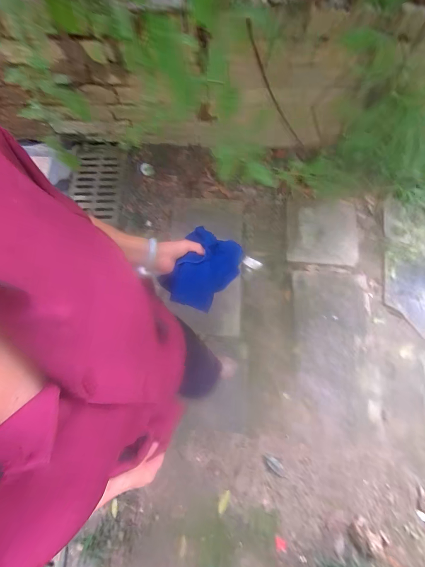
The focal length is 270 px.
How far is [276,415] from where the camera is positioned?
1.211 meters

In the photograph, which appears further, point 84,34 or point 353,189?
point 353,189

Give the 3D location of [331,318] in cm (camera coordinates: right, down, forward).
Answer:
(56.9, 16.9, 128.9)

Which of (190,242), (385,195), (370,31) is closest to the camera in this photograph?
(190,242)

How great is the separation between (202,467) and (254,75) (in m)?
1.821

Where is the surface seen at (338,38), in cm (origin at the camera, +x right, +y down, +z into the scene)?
(50.7, -98.4, 108.3)

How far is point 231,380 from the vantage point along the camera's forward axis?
4.154 feet

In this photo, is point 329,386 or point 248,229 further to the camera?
point 248,229

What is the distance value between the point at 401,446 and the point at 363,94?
154.3 centimetres

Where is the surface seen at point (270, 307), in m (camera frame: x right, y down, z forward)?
(0.290, 0.121, 1.343)

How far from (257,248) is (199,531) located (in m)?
1.252

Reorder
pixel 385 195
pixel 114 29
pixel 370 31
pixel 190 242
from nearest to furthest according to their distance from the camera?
1. pixel 190 242
2. pixel 370 31
3. pixel 114 29
4. pixel 385 195

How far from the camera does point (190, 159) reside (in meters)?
1.706

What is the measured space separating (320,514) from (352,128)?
1721 millimetres

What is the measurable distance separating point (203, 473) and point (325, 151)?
167.2cm

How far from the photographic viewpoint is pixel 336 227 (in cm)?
142.4

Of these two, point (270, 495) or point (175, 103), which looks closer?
point (270, 495)

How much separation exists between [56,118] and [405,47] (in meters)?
1.714

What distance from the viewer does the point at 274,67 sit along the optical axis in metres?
1.241

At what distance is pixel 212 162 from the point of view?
165.1 cm

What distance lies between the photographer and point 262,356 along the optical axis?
48.86 inches

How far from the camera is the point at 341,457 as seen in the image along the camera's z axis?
110.8 centimetres

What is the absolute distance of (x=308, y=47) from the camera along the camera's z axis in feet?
3.764
